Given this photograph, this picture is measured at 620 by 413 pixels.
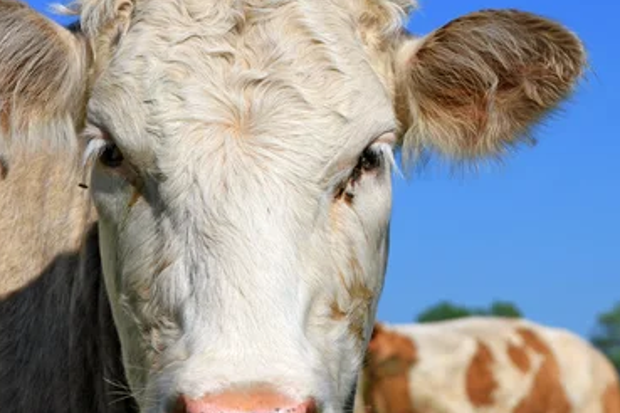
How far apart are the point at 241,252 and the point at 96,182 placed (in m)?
0.60

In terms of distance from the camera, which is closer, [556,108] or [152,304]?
[152,304]

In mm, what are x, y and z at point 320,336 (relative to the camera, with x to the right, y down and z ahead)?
(24, 312, 3375)

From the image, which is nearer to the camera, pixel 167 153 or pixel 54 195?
pixel 167 153

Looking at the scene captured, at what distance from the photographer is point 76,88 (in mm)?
3960

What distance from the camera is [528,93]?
13.8ft

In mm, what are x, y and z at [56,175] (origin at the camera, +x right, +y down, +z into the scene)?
(-811, -100, 4520)

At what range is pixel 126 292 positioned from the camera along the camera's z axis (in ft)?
11.7

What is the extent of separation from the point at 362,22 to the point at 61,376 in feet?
4.46

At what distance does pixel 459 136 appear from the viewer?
4.26 metres

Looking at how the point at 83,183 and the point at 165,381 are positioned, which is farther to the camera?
the point at 83,183

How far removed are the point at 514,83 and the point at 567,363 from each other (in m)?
11.5

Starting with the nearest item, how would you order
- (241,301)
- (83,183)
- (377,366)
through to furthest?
(241,301)
(83,183)
(377,366)

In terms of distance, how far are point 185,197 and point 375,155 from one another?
1.85 ft

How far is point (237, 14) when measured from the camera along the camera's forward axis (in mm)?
3644

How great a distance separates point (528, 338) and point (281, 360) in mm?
12565

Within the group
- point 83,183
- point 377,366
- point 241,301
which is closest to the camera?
point 241,301

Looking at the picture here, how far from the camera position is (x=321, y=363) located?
10.6 feet

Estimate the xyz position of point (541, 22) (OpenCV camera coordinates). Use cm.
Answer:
(67, -53, 403)

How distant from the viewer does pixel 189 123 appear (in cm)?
340

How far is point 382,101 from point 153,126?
2.03 feet

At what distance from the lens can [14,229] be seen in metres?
4.47

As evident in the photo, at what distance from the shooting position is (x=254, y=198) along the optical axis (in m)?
3.30
